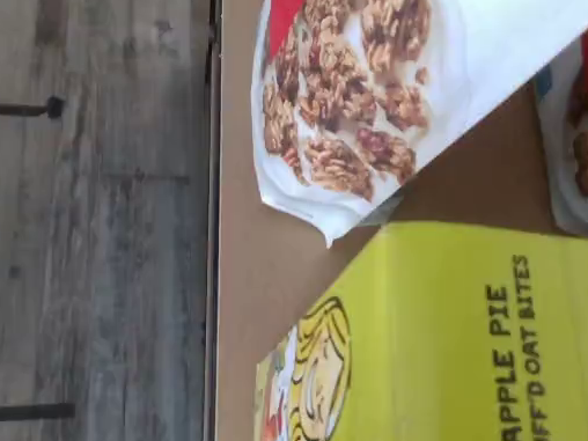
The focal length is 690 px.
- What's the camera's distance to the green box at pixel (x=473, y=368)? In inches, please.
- 4.6 in
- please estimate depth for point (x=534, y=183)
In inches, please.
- 12.5 in
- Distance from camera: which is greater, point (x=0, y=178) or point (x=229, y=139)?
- point (x=0, y=178)
